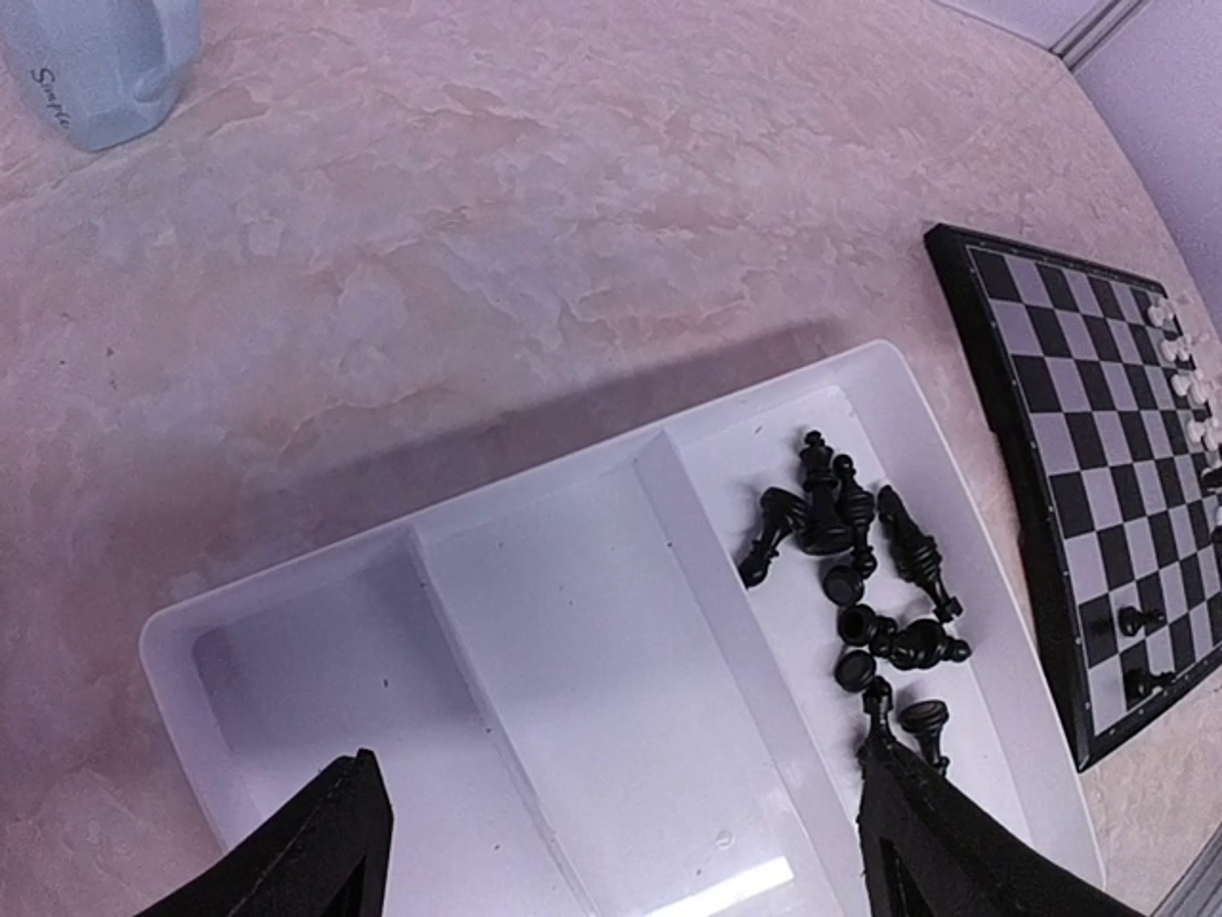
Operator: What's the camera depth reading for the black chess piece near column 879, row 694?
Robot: around 8.6 inches
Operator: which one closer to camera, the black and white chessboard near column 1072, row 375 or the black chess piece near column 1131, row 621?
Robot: the black chess piece
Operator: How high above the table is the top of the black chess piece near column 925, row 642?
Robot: around 0.7 inches
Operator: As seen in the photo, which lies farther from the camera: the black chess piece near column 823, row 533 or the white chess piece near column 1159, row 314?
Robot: the white chess piece
